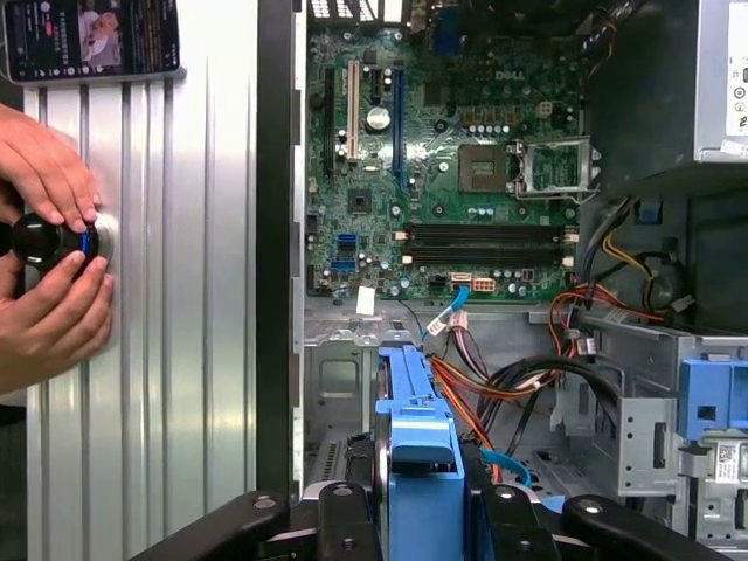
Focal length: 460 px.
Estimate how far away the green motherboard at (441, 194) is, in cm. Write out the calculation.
Physical span ≈ 21.6 cm
Opposite edges: (439, 297), (445, 56)
Apparent span = sqrt((445 - 439)^2 + (297 - 56)^2) = 241 px
Depth = focal length * physical span / apparent span = 460 * 21.6 / 241 = 41.2 cm
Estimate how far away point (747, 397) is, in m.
0.272
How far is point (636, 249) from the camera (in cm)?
42.7
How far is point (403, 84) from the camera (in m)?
0.413
